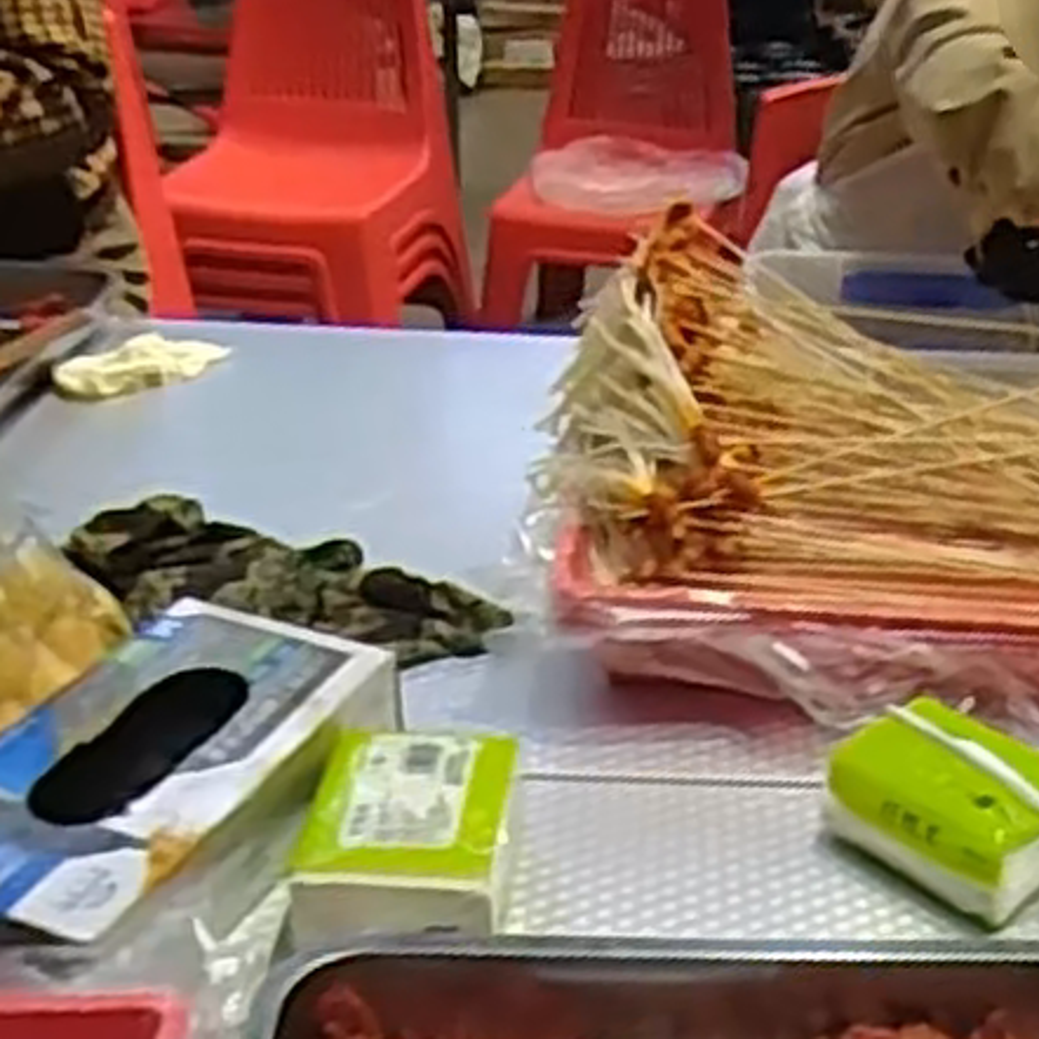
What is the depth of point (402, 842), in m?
0.678
